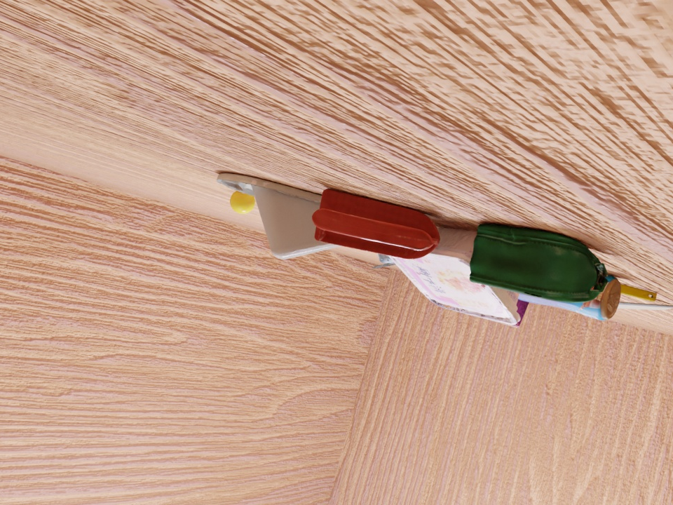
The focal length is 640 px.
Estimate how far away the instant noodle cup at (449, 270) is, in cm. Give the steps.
Opposite edges: (379, 254), (520, 320)
Real size across the view ~ 20.1 cm
Size in pixels = sqrt((520 - 379)**2 + (320 - 254)**2) = 156 px
Distance = focal length * real size / size in pixels = 640 * 20.1 / 156 = 82.5 cm
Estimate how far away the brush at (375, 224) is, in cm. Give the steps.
Opposite edges: (313, 213), (438, 243)
Real size across the view ~ 14.9 cm
Size in pixels = sqrt((438 - 313)**2 + (243 - 213)**2) = 129 px
Distance = focal length * real size / size in pixels = 640 * 14.9 / 129 = 73.9 cm
